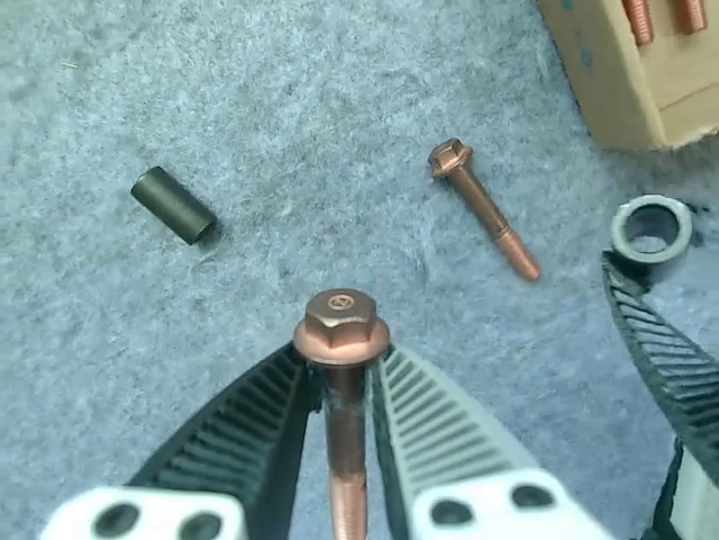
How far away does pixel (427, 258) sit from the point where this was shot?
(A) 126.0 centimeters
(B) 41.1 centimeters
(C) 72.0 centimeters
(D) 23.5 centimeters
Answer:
D
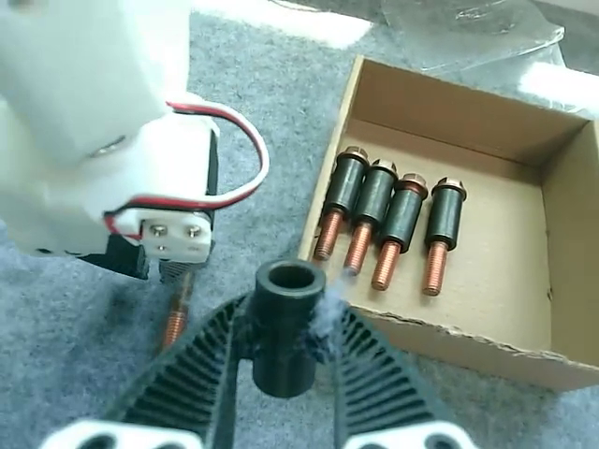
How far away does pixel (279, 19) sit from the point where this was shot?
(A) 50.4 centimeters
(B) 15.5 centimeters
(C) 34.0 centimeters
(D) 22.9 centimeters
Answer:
C
